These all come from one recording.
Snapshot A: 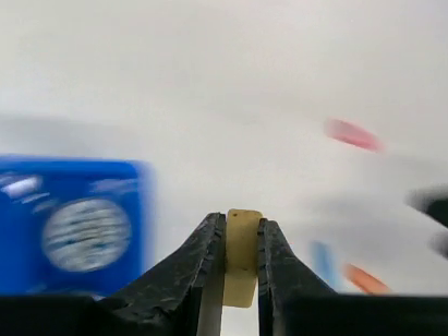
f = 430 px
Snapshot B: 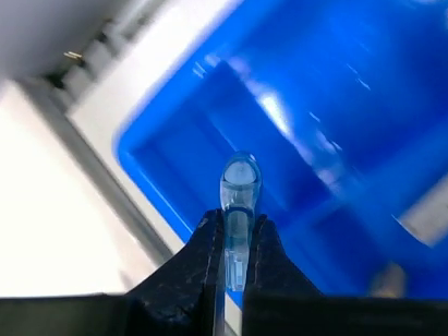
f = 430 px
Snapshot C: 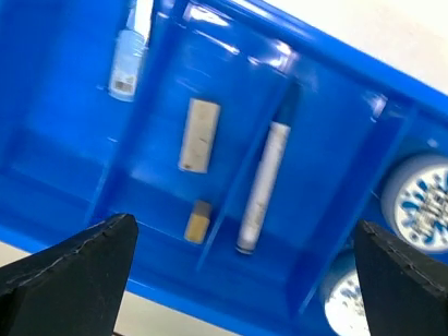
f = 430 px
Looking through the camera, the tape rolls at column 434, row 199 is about 26.6 centimeters away.
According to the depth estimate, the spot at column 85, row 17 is 31.7 centimeters from the camera.
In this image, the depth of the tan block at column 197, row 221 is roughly 32.4 centimeters.
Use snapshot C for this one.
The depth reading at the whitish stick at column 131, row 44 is 30.7 centimeters.
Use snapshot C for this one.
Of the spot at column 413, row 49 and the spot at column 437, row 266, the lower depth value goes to the spot at column 437, row 266.
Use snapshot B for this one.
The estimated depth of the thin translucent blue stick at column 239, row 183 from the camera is 13.1 centimeters.
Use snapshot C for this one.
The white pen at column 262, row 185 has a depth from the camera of 32.7 centimeters.
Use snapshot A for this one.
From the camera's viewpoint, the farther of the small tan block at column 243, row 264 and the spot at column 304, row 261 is the spot at column 304, row 261.
